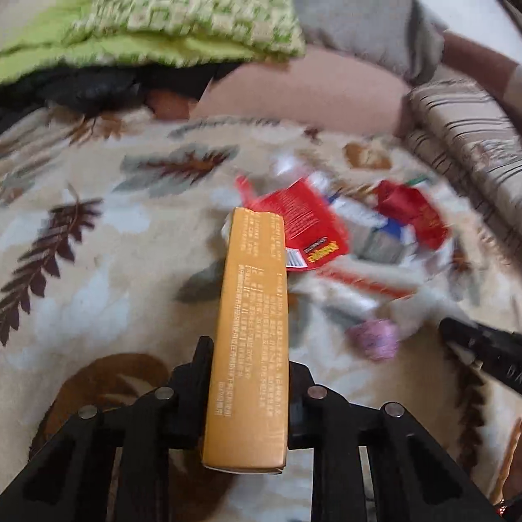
Operator: What would you say the width of the orange cardboard box is? Give it in mm. Digits only.
Robot: 23
Operator: Which object lies further away from the lens, the orange cardboard box or the leaf-patterned plush blanket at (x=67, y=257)?
Robot: leaf-patterned plush blanket
